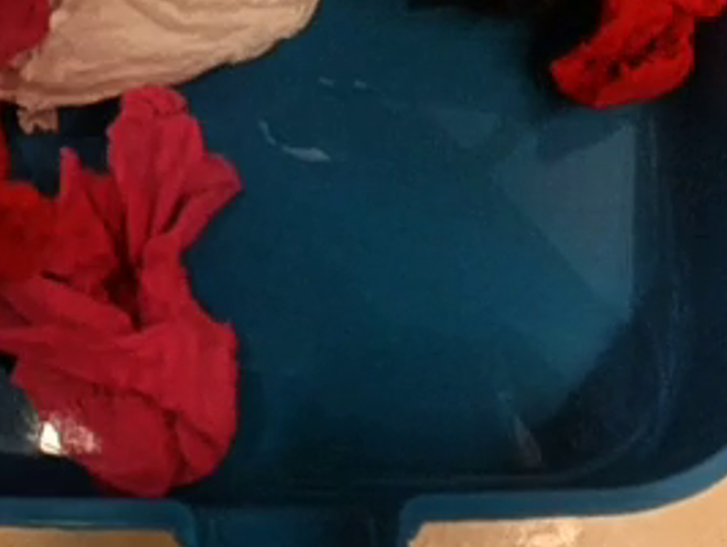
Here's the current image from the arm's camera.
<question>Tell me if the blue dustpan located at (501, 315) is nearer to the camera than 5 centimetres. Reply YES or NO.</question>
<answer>NO.</answer>
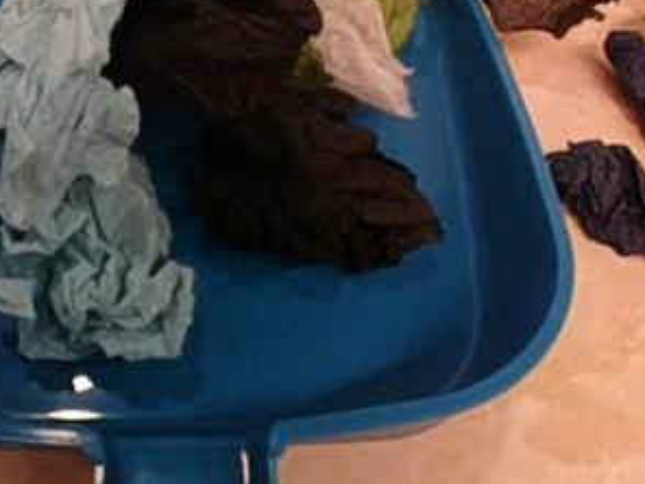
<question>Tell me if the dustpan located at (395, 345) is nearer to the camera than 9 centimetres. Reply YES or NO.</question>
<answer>NO.</answer>
